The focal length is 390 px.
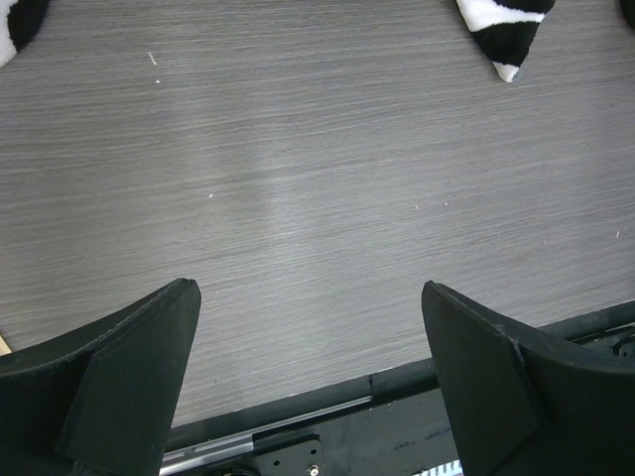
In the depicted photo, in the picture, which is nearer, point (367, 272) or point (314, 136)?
point (314, 136)

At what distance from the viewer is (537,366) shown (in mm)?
74

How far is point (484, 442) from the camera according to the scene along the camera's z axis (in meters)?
0.096

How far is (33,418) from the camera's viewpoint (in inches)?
2.44

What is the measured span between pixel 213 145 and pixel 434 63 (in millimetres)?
226

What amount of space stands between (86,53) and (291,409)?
38.3 centimetres

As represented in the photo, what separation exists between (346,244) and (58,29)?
29.6 cm

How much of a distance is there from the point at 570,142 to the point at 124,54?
460mm

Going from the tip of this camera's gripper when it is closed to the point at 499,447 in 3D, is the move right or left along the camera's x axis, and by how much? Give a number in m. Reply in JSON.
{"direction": "right", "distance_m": 0.045}

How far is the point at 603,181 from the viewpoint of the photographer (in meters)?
0.460

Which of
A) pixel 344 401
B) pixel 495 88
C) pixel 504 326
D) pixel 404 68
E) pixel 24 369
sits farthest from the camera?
pixel 344 401

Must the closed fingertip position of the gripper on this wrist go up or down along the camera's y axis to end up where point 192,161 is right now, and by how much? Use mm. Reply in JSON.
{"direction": "up", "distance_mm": 87}

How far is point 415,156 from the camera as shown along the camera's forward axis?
390mm

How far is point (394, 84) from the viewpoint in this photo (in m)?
0.371

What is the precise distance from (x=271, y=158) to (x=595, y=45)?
0.378 m

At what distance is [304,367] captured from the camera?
40.2 centimetres

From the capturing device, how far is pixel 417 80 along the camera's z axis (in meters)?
0.376

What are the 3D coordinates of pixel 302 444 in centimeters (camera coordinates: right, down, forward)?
(-1.8, 21.9, 41.4)

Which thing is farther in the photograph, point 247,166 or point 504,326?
point 247,166

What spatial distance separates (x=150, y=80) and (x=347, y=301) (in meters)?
0.270

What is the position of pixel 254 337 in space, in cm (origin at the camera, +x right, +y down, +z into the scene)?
(-6.3, 9.6, 38.2)

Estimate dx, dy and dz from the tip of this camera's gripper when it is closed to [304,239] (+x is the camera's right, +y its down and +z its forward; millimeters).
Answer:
(-10, -19, 227)

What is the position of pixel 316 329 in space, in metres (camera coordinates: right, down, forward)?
(-0.003, 0.091, 0.397)

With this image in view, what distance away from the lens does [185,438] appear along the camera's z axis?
0.395 m

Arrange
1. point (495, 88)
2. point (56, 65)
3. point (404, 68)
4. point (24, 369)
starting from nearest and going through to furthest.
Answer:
point (24, 369)
point (56, 65)
point (404, 68)
point (495, 88)

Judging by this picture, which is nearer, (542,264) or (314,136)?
(314,136)

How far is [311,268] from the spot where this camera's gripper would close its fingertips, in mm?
234
